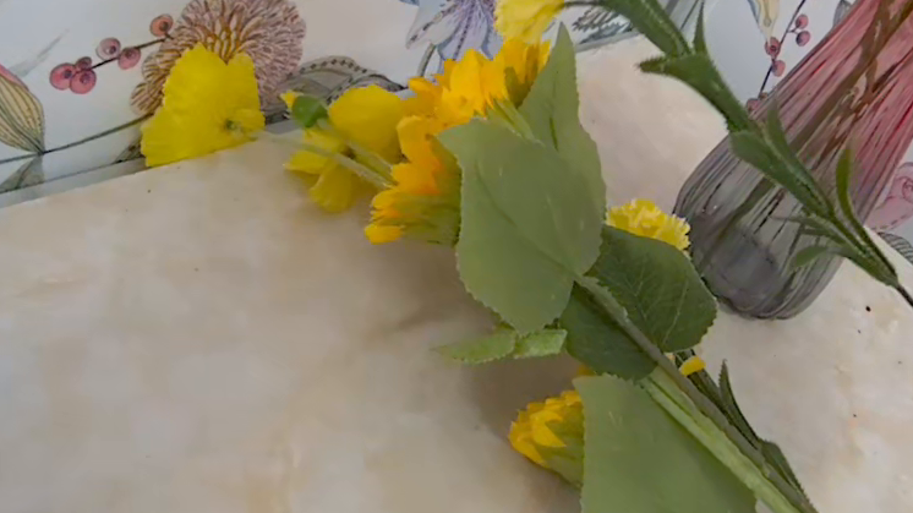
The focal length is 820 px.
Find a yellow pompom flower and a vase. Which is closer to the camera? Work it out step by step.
Yellow pompom flower: at (207, 116), depth ≈ 38.4 cm
Vase: at (859, 91), depth ≈ 42.2 cm
Depths: 38.4 < 42.2
Closer: yellow pompom flower
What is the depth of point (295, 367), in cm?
33.1
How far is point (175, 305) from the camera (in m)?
0.325
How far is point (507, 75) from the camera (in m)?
0.345
